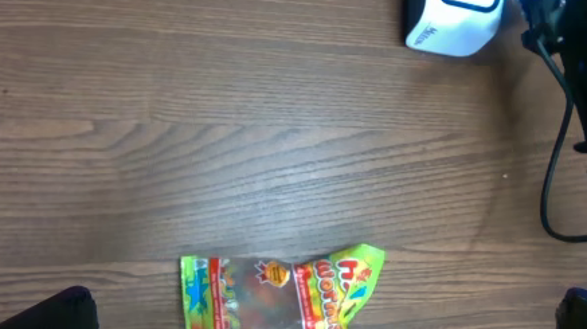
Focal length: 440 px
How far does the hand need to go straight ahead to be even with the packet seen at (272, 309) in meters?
Roughly 0.196 m.

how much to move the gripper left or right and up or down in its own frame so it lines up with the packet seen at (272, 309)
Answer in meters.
The in-plane displacement from the gripper axis to the packet seen at (272, 309) amounts to 0.040 m to the left and 0.197 m down.

